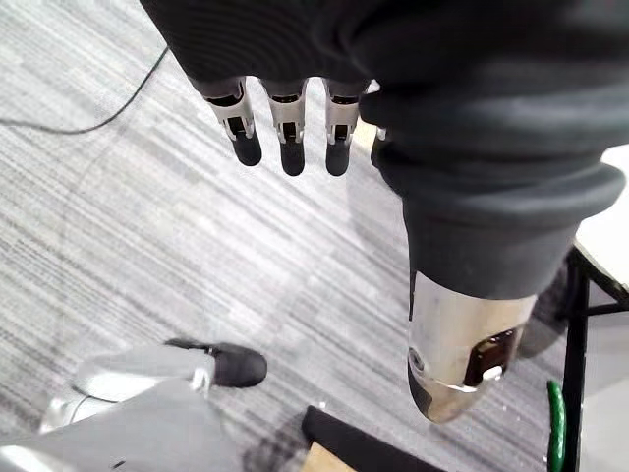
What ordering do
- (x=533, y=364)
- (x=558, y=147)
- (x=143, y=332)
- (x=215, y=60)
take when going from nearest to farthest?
(x=558, y=147)
(x=215, y=60)
(x=143, y=332)
(x=533, y=364)

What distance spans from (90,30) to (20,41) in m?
0.15

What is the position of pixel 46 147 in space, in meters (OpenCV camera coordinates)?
(-0.584, -0.207, 0.625)

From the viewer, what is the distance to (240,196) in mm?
693

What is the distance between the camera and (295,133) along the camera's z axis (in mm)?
165

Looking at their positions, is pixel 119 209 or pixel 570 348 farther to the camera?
pixel 570 348

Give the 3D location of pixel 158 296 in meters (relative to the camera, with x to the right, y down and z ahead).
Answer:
(-0.338, 0.104, 0.612)

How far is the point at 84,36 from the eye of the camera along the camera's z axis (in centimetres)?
68.6

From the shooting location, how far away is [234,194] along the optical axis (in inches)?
27.22

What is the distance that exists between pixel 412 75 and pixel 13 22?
1069 millimetres

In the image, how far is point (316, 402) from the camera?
646 mm

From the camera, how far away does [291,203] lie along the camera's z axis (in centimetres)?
71.8

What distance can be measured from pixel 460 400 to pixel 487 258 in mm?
59

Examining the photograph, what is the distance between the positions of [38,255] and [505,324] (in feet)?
2.57

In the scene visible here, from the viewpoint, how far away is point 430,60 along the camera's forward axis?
0.05 meters

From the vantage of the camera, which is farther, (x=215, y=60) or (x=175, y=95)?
(x=175, y=95)

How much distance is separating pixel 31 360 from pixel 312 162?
2.202 feet

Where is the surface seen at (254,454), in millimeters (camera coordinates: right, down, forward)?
(-139, 420, 601)

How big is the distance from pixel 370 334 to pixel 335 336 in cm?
8.5

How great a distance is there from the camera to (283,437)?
61.9 centimetres

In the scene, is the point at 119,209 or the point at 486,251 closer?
the point at 486,251

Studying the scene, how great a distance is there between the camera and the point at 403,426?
26.92 inches

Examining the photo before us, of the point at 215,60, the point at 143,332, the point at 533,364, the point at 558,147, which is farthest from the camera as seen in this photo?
the point at 533,364
